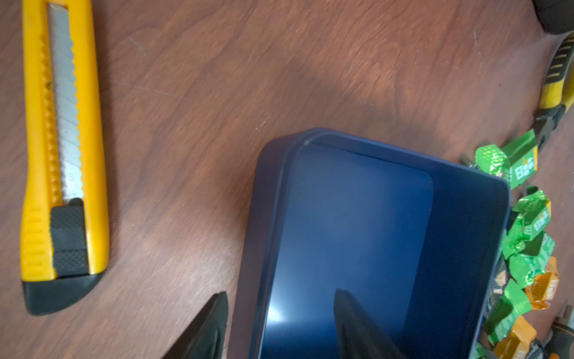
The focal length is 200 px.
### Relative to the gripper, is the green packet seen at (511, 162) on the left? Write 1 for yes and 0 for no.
0

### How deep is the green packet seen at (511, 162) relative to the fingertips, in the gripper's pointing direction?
Approximately 5.5in.

